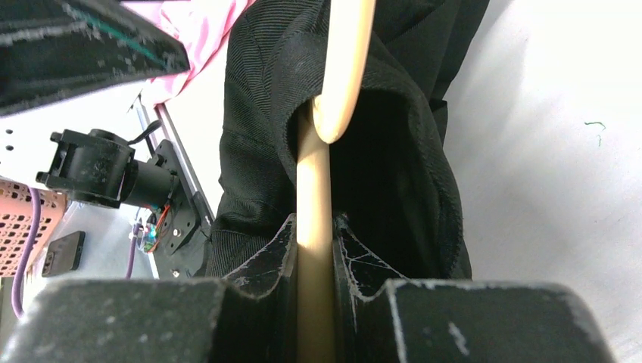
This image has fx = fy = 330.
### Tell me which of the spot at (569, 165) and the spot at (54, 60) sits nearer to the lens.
The spot at (54, 60)

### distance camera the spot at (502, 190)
9.0 inches

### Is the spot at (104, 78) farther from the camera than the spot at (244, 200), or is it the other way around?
The spot at (244, 200)

